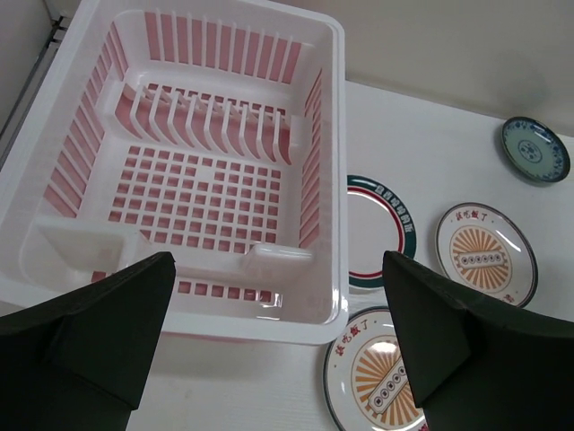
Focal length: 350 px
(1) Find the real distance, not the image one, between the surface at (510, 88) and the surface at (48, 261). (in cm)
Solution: Approx. 77.0cm.
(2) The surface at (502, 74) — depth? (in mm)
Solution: Approx. 617mm.
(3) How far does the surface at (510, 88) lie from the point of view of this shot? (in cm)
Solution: Approx. 64.4cm.
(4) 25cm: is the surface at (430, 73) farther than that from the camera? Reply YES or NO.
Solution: YES.
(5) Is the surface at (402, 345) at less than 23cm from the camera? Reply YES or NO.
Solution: YES.
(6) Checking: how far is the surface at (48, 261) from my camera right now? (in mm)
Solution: Approx. 343mm.
